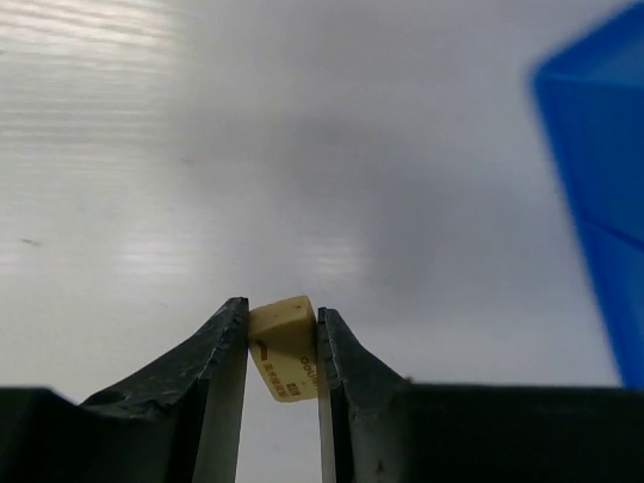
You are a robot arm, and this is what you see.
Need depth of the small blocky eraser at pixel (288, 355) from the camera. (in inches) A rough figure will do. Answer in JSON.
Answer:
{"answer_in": 6}
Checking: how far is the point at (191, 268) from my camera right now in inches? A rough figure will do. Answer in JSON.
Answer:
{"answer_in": 9}
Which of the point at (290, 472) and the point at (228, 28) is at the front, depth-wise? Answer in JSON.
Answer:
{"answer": "point at (228, 28)"}
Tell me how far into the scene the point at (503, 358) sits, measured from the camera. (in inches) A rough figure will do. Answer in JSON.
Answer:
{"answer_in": 11}
